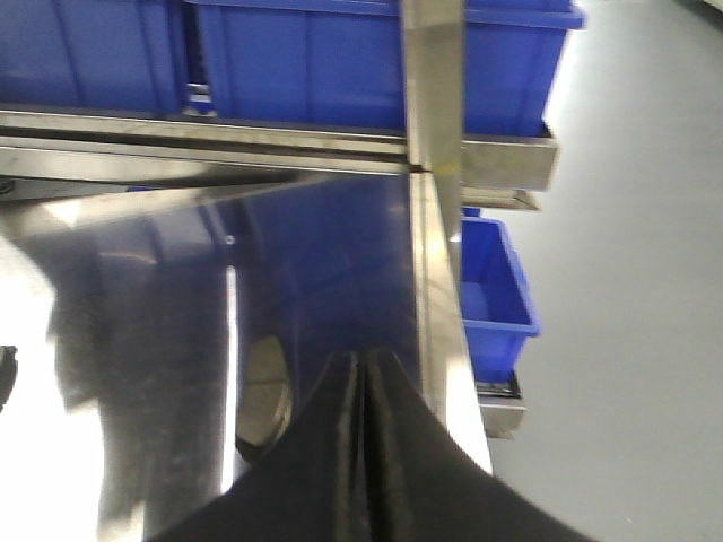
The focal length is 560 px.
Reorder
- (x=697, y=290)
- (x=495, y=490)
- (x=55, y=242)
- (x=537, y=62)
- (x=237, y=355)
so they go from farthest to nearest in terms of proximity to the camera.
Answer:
(x=697, y=290), (x=537, y=62), (x=55, y=242), (x=237, y=355), (x=495, y=490)

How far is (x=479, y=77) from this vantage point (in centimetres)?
70.5

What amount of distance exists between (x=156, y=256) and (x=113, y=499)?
0.879 feet

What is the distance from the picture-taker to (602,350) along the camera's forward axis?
4.639ft

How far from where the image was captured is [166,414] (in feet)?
1.381

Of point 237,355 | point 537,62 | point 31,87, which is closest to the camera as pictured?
point 237,355

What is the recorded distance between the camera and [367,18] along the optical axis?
2.179ft

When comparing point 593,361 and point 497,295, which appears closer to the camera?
point 497,295

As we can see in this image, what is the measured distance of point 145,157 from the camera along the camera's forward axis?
0.698m

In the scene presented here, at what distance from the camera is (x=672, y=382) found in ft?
4.356

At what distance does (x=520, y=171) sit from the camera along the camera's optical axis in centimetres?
73.1

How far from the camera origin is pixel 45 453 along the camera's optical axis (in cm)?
40.1

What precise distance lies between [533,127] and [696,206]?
4.599 feet

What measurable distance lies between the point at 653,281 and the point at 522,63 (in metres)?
1.137

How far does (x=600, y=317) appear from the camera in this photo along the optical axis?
1.499 meters

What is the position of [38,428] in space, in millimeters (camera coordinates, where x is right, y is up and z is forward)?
(-238, -131, 418)

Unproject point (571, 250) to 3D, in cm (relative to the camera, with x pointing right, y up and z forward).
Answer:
(64.5, 0.8, 171.9)

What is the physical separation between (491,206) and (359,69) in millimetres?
259

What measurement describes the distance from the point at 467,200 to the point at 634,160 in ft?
5.249

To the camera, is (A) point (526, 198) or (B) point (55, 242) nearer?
(B) point (55, 242)

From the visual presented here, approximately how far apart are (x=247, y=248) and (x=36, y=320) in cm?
20.1

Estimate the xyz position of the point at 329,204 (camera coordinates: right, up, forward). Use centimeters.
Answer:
(-3.6, 5.5, 64.1)

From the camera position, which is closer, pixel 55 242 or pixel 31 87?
pixel 55 242
